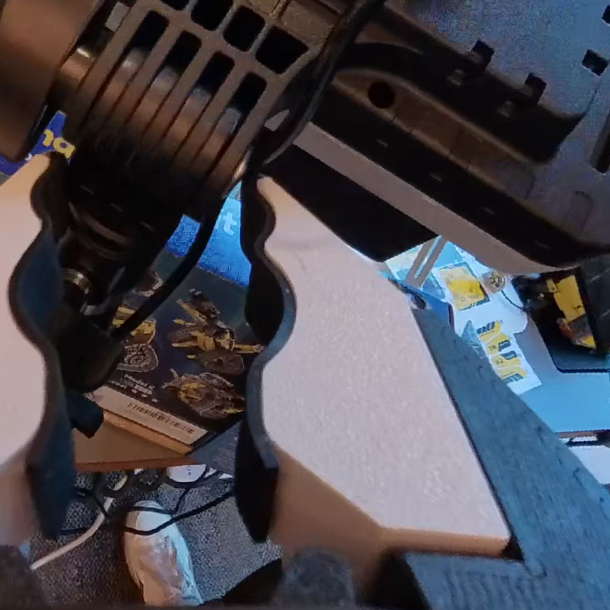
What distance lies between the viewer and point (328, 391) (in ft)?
0.274

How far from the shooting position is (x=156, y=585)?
1.086 m

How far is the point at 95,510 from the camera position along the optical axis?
3.541 ft

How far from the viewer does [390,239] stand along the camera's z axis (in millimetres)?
187

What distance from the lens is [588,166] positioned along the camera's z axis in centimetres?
14.9
